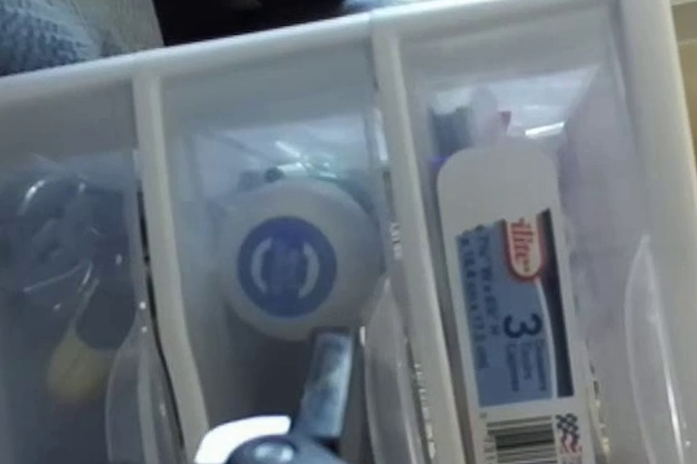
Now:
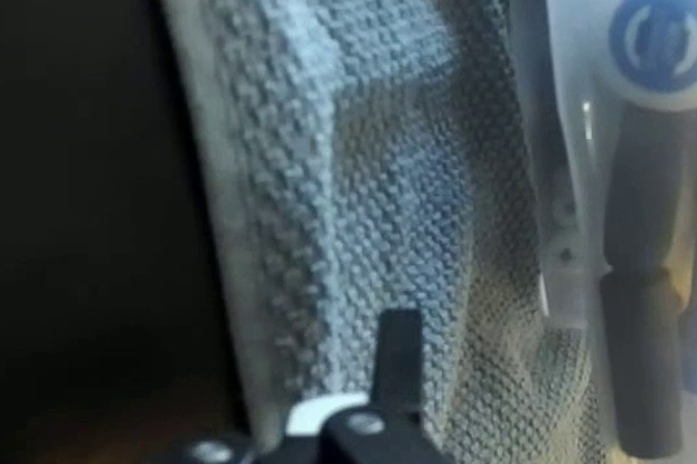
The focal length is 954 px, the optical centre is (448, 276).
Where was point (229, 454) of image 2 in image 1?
on the gripper
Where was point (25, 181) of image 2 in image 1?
out of view
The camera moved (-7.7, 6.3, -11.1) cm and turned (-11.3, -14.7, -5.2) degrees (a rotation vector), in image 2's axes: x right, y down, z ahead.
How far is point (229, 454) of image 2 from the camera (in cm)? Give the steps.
Same point in image 1: it moves with the camera, so can't triangulate
Depth by eye ≈ 11.3 cm
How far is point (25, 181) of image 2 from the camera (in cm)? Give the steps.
Same point in image 1: out of view, so can't triangulate
Depth by eye ≈ 11.9 cm
